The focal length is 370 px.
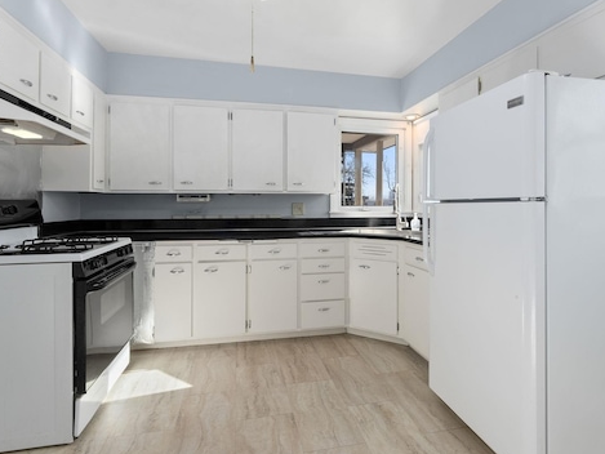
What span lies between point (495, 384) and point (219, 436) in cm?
137

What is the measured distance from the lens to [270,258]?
324cm

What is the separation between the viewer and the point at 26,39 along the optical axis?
2.04 m

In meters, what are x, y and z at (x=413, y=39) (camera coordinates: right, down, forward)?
(0.90, -1.52, 2.89)

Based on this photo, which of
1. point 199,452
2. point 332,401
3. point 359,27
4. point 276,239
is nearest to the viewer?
point 199,452

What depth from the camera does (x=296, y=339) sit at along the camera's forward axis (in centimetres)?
333

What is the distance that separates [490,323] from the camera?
64.6 inches

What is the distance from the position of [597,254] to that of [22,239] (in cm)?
315

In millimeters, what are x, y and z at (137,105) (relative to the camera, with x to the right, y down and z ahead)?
(-1458, -1085, 3266)

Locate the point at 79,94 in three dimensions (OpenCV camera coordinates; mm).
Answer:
(-1650, -985, 2742)

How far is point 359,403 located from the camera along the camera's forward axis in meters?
2.24

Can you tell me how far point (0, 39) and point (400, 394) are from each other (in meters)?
2.93

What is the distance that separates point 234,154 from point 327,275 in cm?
141

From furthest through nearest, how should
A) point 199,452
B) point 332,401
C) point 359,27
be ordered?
point 359,27
point 332,401
point 199,452

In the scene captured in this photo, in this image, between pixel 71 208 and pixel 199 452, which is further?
pixel 71 208

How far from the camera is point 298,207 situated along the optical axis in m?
3.84

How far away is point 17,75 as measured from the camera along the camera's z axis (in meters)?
1.97

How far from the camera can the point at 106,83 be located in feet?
10.8

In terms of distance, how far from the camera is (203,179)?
134 inches

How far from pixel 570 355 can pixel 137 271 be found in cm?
287

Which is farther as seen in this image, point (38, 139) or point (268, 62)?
point (268, 62)

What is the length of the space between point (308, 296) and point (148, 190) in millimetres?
1712
